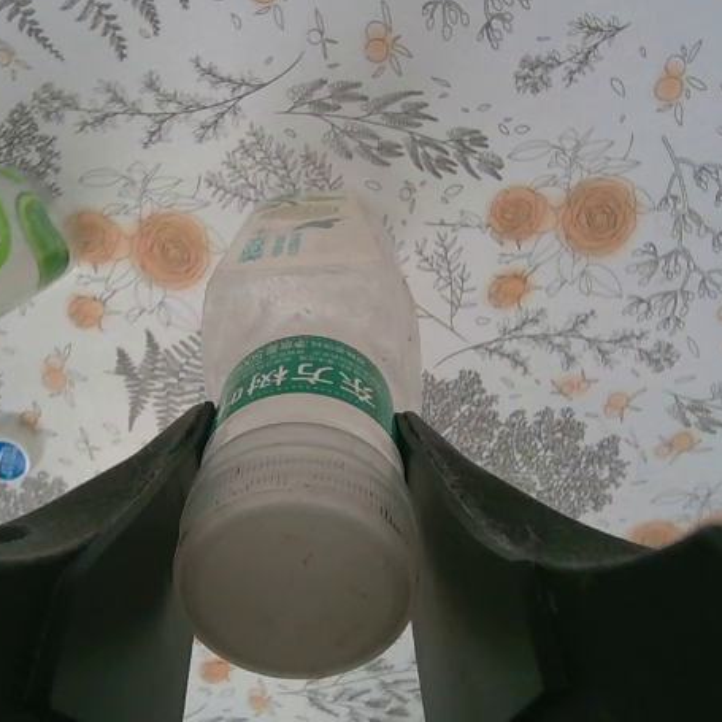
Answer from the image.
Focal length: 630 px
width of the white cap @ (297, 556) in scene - 1.5 inches
